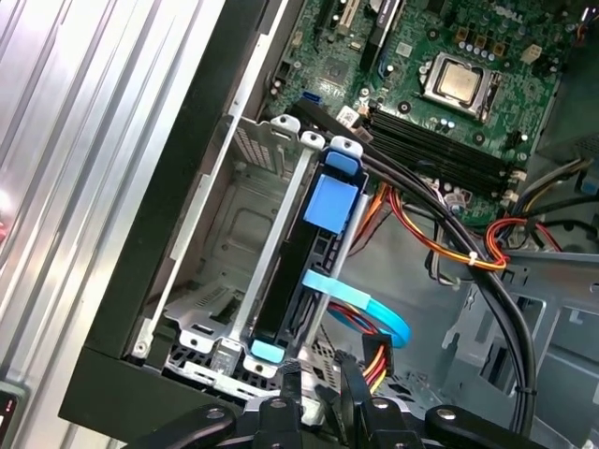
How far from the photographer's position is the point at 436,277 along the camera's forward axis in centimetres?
30.0

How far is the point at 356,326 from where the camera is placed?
0.232 m

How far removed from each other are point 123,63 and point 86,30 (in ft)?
0.155

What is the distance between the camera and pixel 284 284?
196 mm

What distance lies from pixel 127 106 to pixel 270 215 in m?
0.172

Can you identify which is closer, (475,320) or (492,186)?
(475,320)

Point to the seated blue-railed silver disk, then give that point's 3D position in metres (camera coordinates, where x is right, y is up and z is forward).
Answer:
[301, 270], at (0.001, -0.022, 0.196)

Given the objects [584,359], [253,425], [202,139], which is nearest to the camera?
[253,425]

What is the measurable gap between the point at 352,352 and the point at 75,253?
27.6cm

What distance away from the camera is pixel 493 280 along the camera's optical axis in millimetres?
251

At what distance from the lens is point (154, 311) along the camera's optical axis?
0.182m

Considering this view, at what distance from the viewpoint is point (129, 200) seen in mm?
348

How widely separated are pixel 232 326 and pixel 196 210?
65mm

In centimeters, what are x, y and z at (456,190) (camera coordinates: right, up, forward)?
(13.8, 3.4, 32.5)

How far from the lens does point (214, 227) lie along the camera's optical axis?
0.342 metres

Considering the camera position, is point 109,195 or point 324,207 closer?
point 324,207

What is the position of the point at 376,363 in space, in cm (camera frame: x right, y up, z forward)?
(3.9, -6.9, 18.8)

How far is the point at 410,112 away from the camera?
339 mm
